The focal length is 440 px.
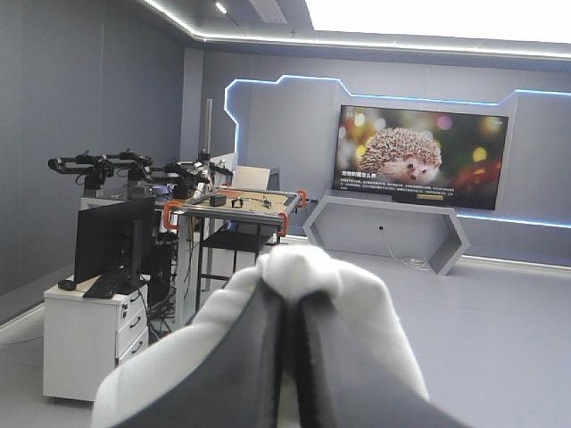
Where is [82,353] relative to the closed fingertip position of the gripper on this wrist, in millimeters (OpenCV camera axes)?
(-1022, 778, 2126)

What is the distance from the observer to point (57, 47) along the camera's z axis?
340.8 cm

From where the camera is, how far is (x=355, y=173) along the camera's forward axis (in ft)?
18.616

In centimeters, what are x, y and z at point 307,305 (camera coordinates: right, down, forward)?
(0.5, 2.6, 10.1)

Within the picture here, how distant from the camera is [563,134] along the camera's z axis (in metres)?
5.213

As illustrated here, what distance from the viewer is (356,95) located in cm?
563.7

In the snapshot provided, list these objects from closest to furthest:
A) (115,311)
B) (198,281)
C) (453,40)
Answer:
(115,311), (198,281), (453,40)

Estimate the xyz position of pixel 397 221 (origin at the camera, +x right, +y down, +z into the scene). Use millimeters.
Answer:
(1395, 348, 5454)

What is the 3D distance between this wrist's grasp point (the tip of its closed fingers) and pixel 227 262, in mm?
3869

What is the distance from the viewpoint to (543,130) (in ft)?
17.228

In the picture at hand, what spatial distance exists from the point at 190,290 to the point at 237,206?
30.69 inches

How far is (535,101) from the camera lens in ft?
17.255

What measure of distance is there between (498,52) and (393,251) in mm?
2624

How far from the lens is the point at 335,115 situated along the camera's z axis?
5.627 metres

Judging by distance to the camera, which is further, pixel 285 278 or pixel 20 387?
pixel 20 387

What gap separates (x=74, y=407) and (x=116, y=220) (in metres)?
0.942

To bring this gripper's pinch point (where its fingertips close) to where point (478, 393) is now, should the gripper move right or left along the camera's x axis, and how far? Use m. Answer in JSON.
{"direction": "right", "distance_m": 1.116}

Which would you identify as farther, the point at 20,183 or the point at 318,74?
the point at 318,74

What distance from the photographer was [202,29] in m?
5.502

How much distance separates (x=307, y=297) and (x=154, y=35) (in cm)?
540.1

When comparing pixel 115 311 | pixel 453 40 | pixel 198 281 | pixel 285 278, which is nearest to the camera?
pixel 285 278

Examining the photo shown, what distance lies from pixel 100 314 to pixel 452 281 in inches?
143.02

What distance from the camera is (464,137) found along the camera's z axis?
546.2 cm

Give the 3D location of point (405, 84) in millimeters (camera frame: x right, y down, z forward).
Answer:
(1513, -1369, 5541)

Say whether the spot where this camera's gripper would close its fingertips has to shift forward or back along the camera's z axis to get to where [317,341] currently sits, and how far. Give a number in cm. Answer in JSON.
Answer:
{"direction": "back", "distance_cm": 3.7}

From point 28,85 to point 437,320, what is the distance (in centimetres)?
355.5

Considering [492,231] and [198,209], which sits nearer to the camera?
[198,209]
